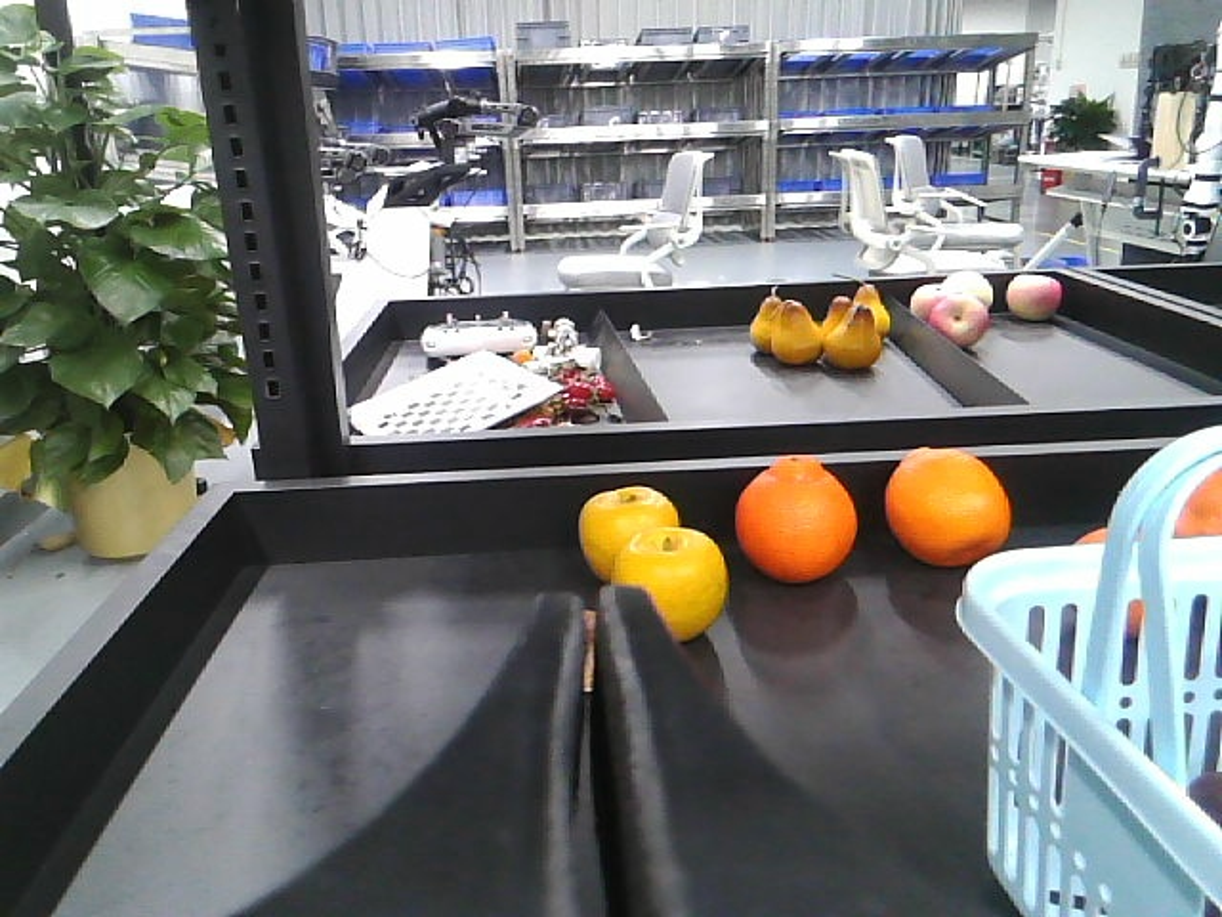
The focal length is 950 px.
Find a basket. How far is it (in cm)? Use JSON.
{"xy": [1104, 715], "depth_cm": 35.5}
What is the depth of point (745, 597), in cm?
72.3
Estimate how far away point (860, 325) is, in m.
1.271
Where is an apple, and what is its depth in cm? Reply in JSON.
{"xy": [1033, 295], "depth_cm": 148.7}
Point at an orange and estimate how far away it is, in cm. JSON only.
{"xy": [795, 514], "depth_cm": 71.0}
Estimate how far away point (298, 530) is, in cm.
78.9
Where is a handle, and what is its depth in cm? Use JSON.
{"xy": [1152, 501], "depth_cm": 31.2}
